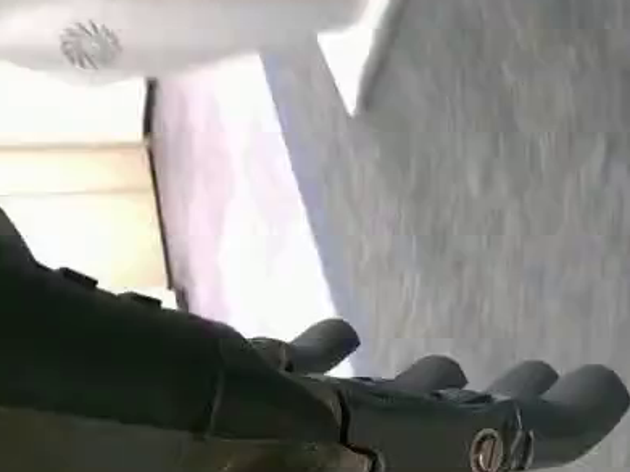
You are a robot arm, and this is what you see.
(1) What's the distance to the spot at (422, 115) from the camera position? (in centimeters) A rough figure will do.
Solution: 112 cm.
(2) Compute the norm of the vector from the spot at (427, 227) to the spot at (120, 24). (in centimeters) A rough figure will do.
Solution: 59 cm.
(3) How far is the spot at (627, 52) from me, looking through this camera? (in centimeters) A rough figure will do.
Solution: 68 cm.
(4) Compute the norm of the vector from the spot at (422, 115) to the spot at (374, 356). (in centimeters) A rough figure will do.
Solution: 53 cm.
